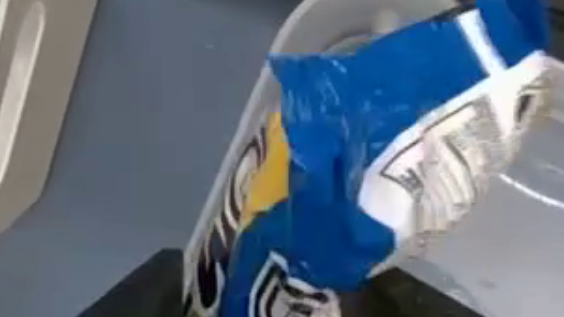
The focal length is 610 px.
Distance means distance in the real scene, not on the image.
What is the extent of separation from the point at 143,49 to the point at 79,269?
89 mm

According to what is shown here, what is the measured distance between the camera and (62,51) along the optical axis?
7.52 inches

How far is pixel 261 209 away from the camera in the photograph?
86 mm

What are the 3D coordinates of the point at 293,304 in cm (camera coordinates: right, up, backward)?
(0.1, -2.0, -8.6)

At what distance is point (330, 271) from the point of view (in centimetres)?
8.2

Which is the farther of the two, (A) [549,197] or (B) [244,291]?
(A) [549,197]

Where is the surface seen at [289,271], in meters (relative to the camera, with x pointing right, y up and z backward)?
(0.001, -0.015, -0.084)

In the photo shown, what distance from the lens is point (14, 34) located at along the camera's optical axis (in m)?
0.14

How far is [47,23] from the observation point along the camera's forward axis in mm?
168

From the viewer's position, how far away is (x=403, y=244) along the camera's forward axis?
0.276 ft

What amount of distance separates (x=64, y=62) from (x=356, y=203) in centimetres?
14.7

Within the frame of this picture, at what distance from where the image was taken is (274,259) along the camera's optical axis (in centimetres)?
8.5

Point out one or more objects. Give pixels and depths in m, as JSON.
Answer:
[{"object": "blue-and-yellow noodle packet", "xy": [343, 201], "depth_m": 0.080}]

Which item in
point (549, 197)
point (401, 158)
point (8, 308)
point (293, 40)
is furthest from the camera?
point (8, 308)

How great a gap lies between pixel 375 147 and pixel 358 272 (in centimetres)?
1.7

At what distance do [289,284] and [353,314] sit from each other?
0.02m

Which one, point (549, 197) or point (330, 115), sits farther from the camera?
point (549, 197)

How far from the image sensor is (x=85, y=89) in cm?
22.1
